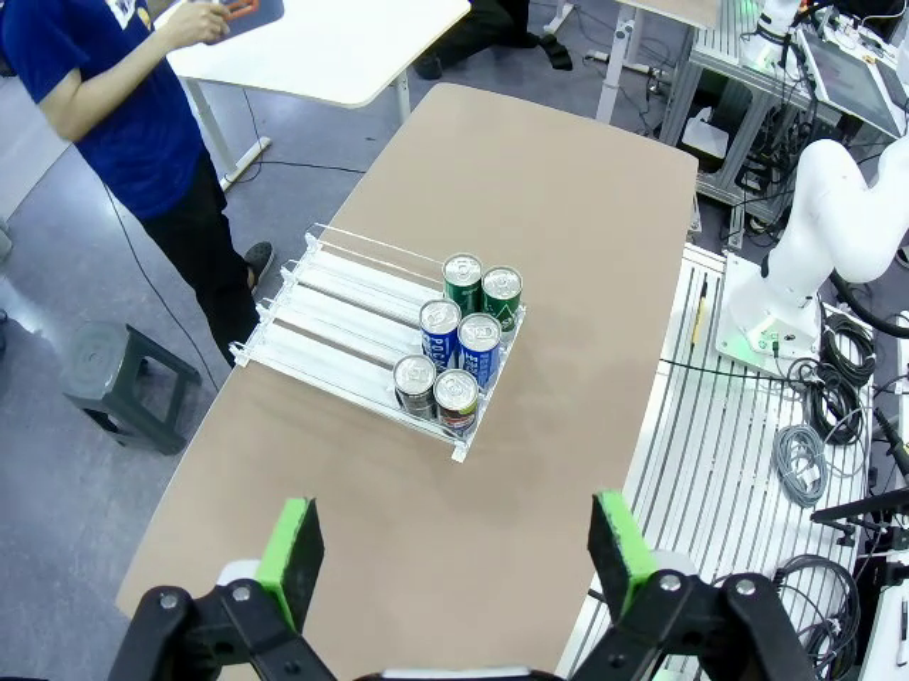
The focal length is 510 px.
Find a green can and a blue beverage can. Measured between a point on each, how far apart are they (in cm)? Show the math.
Green can: at (503, 284), depth ≈ 63.1 cm
Blue beverage can: at (477, 332), depth ≈ 60.0 cm
Offset in the image plane ≈ 6.9 cm
Depth offset = 63.1 − 60.0 = 3.1 cm
Distance = √(offset in the image plane² + depth offset²) = √(6.9² + 3.1²) = 7.6 cm
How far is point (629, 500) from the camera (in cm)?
77.0
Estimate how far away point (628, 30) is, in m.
1.450
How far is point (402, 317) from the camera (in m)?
0.767
